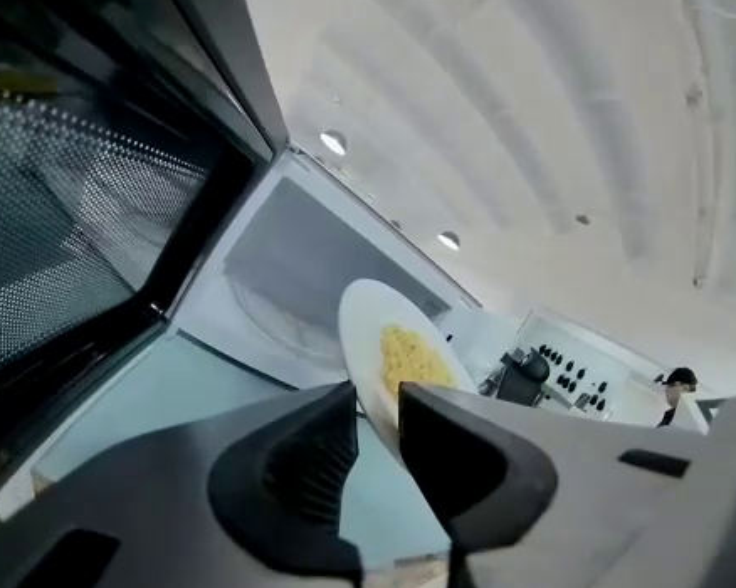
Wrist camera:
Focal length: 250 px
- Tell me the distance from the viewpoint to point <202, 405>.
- The camera is 22.9 cm from point <202, 405>.
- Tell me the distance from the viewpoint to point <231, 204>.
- The camera is 20.5 cm from point <231, 204>.
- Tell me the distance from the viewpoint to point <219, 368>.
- The camera is 28.8 cm from point <219, 368>.
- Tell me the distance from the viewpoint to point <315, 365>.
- The camera is 35.4 cm from point <315, 365>.
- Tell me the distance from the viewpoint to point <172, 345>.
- The camera is 25.7 cm from point <172, 345>.
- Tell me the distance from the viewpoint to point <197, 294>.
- The camera is 25.4 cm from point <197, 294>.
